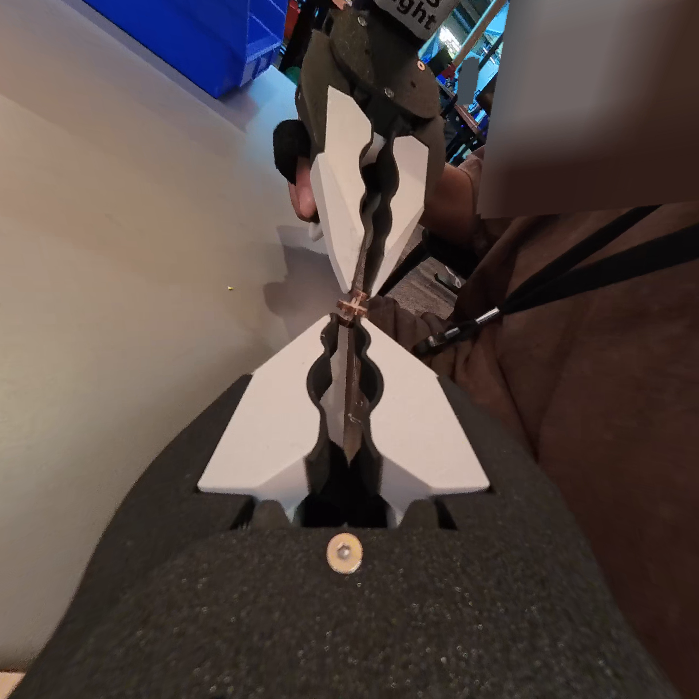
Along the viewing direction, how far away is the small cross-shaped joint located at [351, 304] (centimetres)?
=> It's roughly 14.0 centimetres from the lens.
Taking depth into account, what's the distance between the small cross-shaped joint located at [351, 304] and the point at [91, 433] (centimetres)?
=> Estimated: 12.0 centimetres.
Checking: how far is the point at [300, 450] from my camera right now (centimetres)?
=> Looks like 7.1 centimetres.
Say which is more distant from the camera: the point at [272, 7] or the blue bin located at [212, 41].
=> Farther: the point at [272, 7]
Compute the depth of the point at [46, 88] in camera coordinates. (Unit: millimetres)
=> I'd estimate 196 millimetres.
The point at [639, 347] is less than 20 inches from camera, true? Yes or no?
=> Yes
